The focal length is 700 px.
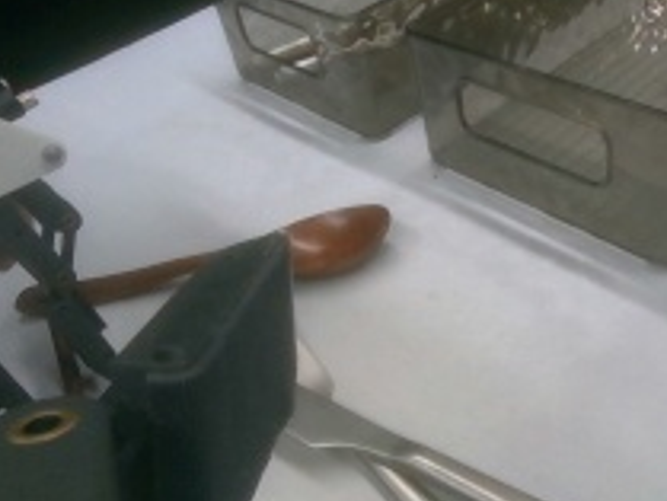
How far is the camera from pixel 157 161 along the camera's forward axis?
1.430 ft

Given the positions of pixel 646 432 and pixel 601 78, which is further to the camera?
pixel 601 78

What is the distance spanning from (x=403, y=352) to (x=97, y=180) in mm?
240

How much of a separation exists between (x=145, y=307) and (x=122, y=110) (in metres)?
0.205

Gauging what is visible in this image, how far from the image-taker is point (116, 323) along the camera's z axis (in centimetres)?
33.6

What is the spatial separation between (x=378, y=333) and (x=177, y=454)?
0.739ft

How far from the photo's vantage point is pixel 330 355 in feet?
0.950

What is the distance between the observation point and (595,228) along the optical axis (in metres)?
0.294

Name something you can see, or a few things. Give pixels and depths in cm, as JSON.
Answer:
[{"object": "wooden spoon", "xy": [311, 247], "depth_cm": 31.4}]

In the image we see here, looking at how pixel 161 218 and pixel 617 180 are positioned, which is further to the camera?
pixel 161 218

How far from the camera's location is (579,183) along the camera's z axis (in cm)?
28.7

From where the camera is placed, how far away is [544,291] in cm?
28.5

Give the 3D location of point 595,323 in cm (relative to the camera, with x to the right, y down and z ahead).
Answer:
(10.5, 3.0, 26.6)

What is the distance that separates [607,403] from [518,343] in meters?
0.043

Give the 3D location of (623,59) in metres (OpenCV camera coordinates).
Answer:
(0.178, -0.118, 0.402)

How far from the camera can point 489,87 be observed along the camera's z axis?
296mm

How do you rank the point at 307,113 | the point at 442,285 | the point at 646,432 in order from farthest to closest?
the point at 307,113 → the point at 442,285 → the point at 646,432

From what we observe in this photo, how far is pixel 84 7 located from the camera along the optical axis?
0.597m
